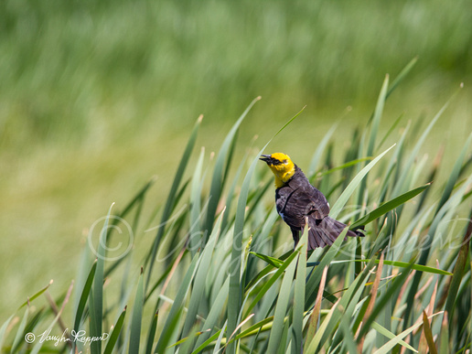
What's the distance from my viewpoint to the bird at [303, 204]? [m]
Around 1.103 meters.
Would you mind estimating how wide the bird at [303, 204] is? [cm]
About 7.2 centimeters across.
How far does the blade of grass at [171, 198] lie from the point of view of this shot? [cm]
The camera is 137.8 centimeters from the blade of grass at [171, 198].
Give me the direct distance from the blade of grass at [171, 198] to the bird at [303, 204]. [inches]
About 14.3 inches, straight-line.
